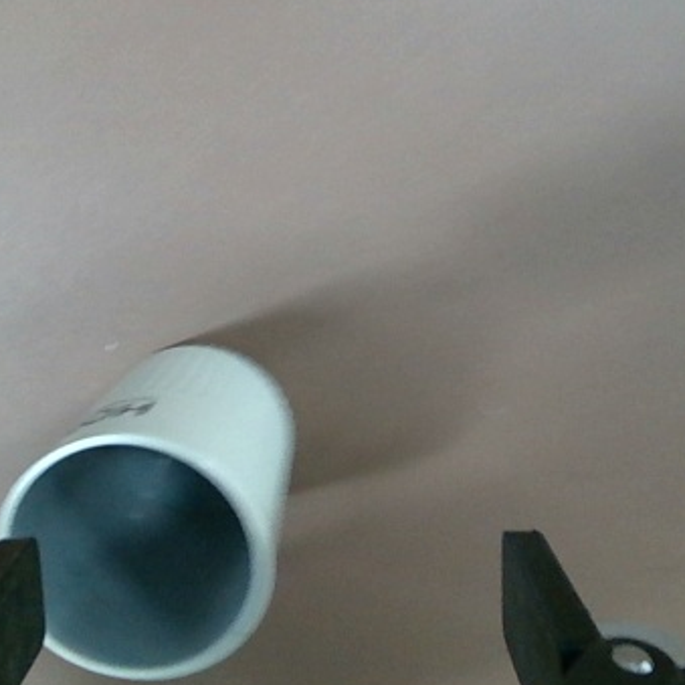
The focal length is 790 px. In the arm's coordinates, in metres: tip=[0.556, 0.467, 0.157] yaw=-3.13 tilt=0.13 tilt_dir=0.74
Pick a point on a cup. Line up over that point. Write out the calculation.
Cup: at (150, 512)
Where the gripper would land: (334, 331)
Gap right in the image ≈ -0.063 m
Gap up in the image ≈ -0.052 m
Image right, in the arm's axes = (cos(yaw), sin(yaw)) = (cos(-3.13), sin(-3.13)) = (-1.000, -0.012)
Image up, in the arm's axes = (-sin(yaw), cos(yaw)) = (0.012, -1.000)
Move = gap right · image right + gap up · image up = -0.063 · (-1.000, -0.012) + (-0.052) · (0.012, -1.000) = (0.062, 0.053) m
New position = tip + move = (0.556, 0.467) + (0.062, 0.053) = (0.618, 0.520) m
Distance to move = √(0.062² + 0.053²) = 0.082 m
Lined up to begin with (within 0.02 m)? 0.082 ≥ 0.02, so no
